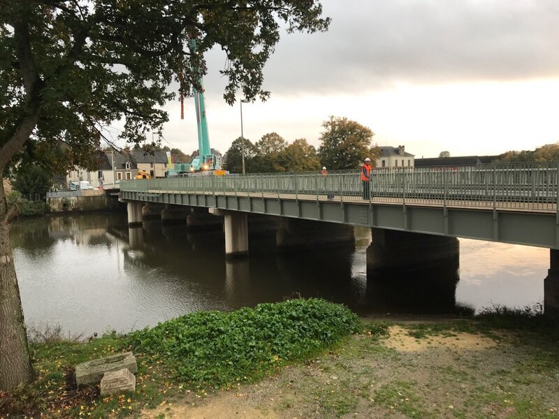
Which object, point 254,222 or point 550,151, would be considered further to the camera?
point 550,151

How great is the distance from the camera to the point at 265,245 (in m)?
32.9

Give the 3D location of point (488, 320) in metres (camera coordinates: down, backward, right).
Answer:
(3.40, -12.55, 6.38)

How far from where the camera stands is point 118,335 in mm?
12070

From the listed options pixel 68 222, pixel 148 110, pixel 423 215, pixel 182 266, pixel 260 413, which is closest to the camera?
pixel 260 413

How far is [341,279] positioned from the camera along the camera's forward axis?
71.7 ft

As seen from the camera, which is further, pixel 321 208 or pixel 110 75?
pixel 321 208

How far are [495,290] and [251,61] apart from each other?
1583 cm

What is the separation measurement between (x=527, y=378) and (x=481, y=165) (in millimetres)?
6105

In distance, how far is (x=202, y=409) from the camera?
255 inches

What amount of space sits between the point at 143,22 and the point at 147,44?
896 millimetres

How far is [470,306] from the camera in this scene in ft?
54.3

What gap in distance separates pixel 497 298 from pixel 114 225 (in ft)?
157

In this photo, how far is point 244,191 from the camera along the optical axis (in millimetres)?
24641

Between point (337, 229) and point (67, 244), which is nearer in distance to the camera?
point (337, 229)

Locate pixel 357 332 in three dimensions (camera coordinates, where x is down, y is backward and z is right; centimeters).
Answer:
(320, -1070, 202)

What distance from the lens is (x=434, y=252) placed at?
76.9ft

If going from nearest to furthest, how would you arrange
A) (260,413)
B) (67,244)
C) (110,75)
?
(260,413), (110,75), (67,244)

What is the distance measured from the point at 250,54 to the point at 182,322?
6439mm

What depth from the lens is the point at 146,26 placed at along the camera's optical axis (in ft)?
26.4

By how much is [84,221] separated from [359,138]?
131ft

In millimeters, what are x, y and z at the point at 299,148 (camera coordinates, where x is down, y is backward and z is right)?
(-10186, -68625, 3318)

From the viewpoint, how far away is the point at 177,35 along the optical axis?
866cm
